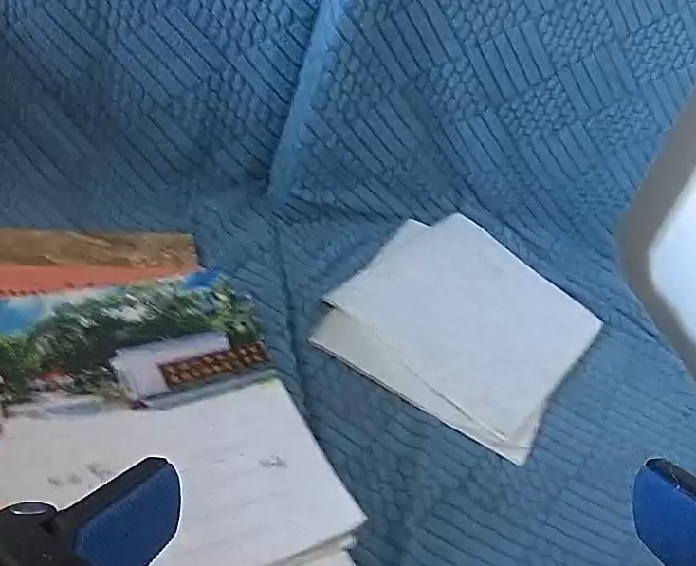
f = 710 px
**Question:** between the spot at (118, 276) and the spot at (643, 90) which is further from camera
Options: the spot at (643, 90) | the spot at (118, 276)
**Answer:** the spot at (643, 90)

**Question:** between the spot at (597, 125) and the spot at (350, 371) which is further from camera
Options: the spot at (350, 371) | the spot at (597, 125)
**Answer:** the spot at (597, 125)

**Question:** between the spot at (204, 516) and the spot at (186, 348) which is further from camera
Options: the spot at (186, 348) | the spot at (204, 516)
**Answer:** the spot at (186, 348)

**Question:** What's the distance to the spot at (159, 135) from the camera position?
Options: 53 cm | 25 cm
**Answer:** 53 cm

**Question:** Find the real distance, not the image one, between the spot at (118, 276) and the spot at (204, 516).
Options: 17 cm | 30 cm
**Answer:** 17 cm

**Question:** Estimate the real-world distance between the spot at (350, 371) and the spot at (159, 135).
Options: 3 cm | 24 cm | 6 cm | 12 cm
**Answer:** 24 cm

